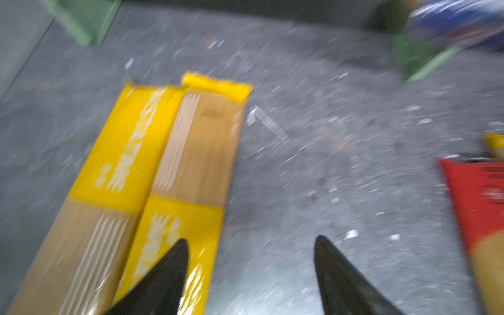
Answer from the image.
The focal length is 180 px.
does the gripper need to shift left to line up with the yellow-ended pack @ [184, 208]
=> yes
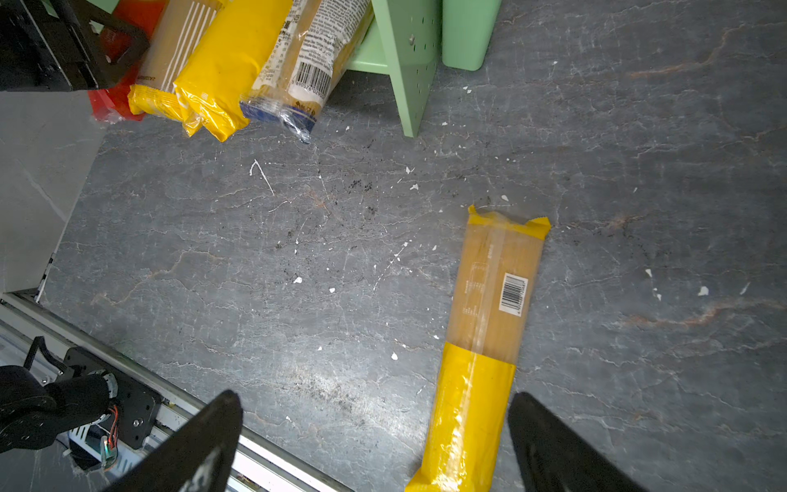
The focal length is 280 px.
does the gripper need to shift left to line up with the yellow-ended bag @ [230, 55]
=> yes
